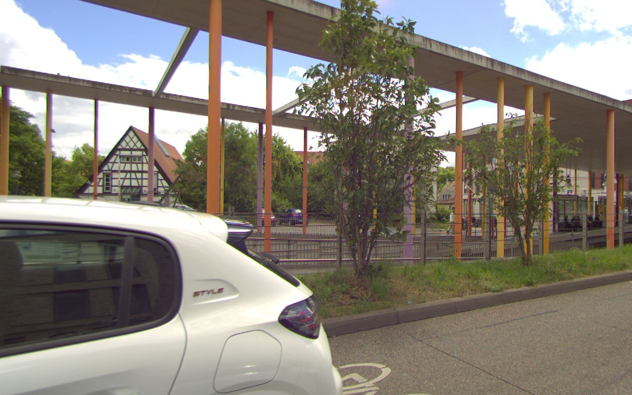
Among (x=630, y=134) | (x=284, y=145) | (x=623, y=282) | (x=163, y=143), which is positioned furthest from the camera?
(x=163, y=143)

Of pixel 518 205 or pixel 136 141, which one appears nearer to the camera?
pixel 518 205

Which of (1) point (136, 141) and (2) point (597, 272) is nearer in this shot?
(2) point (597, 272)

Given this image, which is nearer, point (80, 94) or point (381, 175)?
point (381, 175)

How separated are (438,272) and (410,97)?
265 cm

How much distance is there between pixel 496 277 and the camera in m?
6.34

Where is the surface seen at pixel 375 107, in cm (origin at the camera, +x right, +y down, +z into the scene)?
(81, -119, 552)

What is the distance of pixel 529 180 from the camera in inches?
312

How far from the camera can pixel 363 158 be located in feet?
20.2

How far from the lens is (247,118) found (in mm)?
23369

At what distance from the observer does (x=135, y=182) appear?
55.9m

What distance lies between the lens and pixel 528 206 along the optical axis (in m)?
8.10

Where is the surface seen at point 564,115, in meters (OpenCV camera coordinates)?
(12.30, -3.89, 19.49)

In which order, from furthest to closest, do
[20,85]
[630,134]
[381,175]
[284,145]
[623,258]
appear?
1. [284,145]
2. [630,134]
3. [20,85]
4. [623,258]
5. [381,175]

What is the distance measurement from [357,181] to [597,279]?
16.0ft

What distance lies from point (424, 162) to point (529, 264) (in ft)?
11.5

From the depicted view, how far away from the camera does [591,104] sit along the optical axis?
56.8 feet

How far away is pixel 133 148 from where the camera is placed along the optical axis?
2201 inches

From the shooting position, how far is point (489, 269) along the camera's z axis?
22.8ft

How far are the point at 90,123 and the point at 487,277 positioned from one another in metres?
19.3

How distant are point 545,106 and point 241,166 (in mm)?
19439

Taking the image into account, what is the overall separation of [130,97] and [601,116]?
75.2ft

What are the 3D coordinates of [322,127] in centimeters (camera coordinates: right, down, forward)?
(10, -100, 601)
